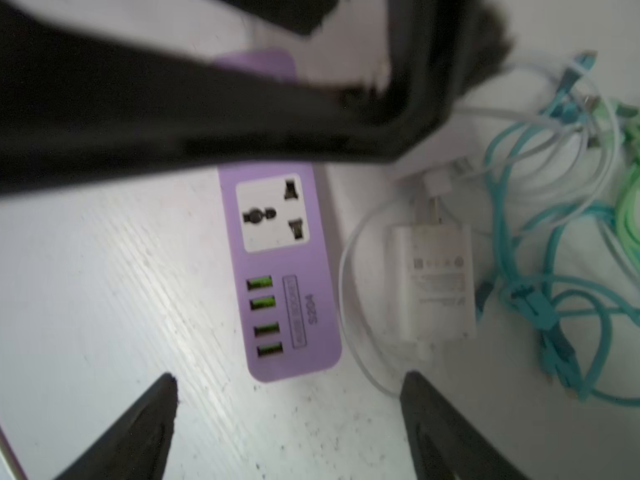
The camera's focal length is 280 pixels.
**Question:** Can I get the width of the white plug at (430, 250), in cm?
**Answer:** 4.7 centimeters.

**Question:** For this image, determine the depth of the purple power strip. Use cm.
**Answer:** 14.4 centimeters.

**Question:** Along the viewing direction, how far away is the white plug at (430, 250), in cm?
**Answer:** 15.7 centimeters.

